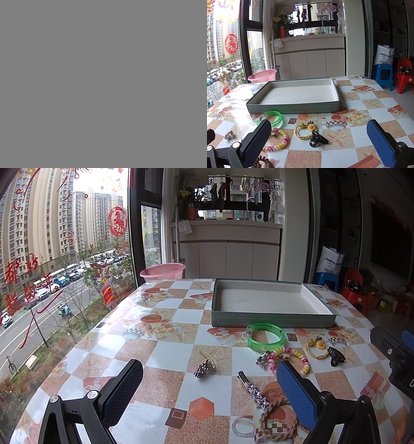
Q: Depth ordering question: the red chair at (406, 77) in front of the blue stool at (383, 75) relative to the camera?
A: yes
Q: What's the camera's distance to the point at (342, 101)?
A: It's about 1.2 feet away.
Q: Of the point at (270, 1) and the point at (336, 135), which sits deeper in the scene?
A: The more distant is the point at (270, 1).
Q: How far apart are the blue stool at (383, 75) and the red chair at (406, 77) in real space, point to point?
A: Just about 1.3 feet.
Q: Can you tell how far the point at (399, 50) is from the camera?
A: About 5.2 feet from the camera.
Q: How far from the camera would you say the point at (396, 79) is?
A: Close to 5.1 feet.
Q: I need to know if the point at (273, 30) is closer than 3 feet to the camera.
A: no
